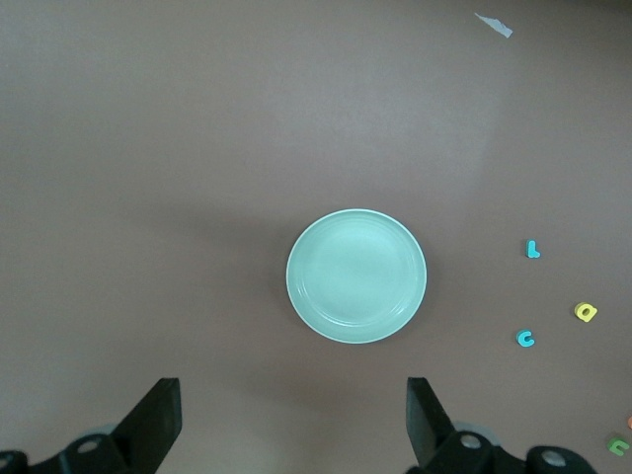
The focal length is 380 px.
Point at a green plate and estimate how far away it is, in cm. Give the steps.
Location: (356, 264)
Endpoints: (286, 276), (426, 276)
Span in the image = 426 − 286 = 140 px
Actual span ≈ 19.7 cm
Depth = focal length × actual span ÷ span in the image = 380 × 19.7 ÷ 140 = 53.5 cm
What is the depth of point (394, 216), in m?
0.546
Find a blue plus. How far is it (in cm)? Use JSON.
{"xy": [523, 336], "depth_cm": 56.7}
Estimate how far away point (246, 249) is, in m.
0.565
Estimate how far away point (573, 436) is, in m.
0.599
